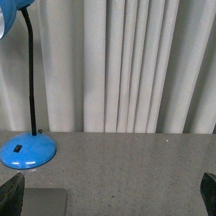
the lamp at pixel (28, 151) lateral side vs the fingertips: Left.
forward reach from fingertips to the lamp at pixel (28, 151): 34 cm.
